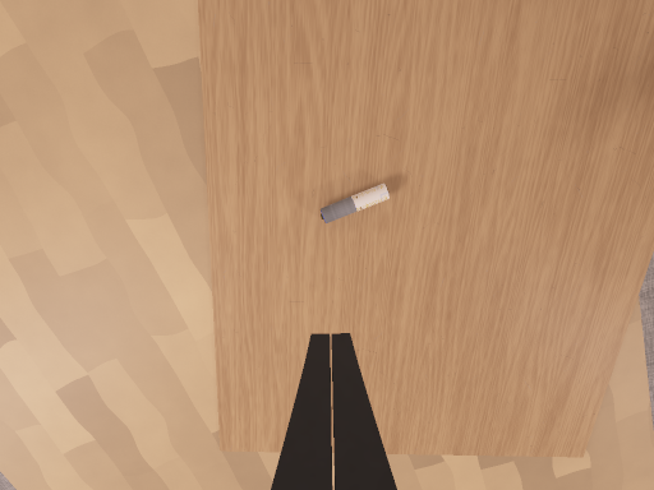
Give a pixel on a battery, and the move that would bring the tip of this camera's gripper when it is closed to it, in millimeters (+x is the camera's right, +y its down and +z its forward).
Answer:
[355,203], offset (17, -65, 84)

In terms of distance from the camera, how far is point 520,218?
0.721 ft

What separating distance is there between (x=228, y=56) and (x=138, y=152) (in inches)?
3.17

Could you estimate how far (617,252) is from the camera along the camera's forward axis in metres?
0.228

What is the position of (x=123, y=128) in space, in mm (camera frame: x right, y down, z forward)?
(-125, -72, 199)

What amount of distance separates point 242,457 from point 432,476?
0.542 ft

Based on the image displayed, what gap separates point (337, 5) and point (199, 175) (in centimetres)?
12.8

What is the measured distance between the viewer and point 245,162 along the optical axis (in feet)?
0.672

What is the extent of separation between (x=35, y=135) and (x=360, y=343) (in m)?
0.252

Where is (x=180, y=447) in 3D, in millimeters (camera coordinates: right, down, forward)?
(-120, 167, 267)

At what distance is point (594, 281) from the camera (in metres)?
0.234

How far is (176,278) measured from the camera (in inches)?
8.92

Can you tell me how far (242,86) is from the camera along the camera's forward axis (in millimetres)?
193

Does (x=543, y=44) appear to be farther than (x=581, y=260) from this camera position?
No

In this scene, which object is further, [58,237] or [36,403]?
[36,403]

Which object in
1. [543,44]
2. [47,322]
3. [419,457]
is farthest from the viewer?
[419,457]

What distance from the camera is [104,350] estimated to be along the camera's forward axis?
24.0 cm

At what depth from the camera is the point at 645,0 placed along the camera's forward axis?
0.610ft
